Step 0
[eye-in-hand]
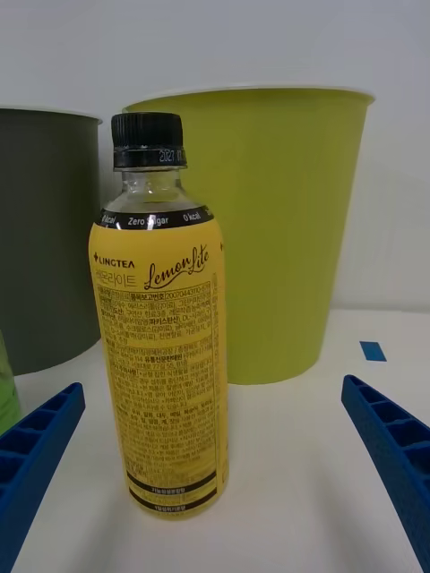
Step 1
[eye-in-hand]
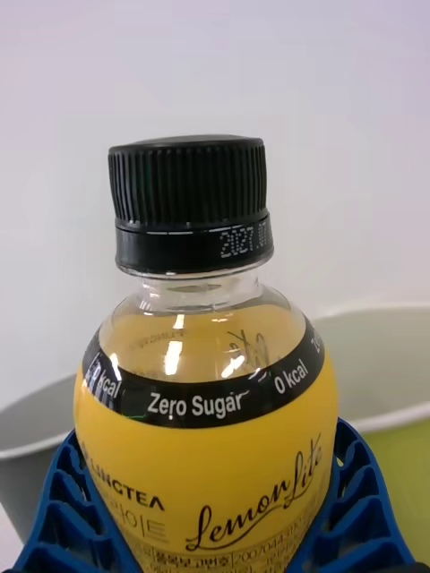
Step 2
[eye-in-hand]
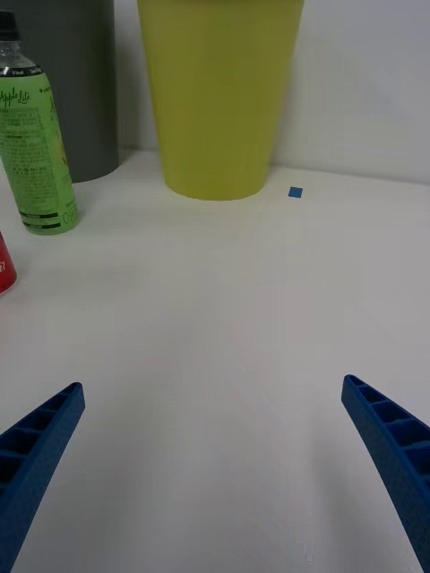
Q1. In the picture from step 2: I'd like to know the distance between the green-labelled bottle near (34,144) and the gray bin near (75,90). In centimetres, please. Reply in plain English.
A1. The distance is about 15.1 centimeters.

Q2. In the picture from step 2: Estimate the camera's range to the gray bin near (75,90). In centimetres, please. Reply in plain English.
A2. The depth is 45.0 centimeters.

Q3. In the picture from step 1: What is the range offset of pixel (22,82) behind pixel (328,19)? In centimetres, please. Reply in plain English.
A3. Approximately 5.2 centimeters.

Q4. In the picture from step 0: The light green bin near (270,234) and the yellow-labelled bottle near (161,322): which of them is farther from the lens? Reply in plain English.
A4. The light green bin sits farther back.

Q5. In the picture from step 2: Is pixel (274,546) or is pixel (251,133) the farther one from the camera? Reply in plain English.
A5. My answer is pixel (251,133).

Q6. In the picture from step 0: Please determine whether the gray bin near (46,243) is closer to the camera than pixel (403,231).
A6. Yes

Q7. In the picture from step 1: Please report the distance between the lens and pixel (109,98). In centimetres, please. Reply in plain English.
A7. About 40.0 centimeters.

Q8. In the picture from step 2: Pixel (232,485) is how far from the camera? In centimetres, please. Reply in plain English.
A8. 20.5 centimeters or so.

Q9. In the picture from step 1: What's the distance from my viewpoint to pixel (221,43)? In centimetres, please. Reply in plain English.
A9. About 37.3 centimeters from the camera.

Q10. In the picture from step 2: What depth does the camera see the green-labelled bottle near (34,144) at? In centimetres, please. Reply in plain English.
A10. It's roughly 34.8 centimeters from the lens.

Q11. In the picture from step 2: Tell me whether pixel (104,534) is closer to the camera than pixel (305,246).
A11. Yes

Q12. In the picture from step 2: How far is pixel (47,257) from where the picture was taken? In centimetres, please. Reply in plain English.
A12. I'd estimate 37.6 centimeters.

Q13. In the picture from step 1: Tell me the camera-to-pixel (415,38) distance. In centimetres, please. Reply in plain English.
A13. Approximately 33.8 centimeters.

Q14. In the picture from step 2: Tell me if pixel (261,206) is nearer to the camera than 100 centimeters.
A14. Yes

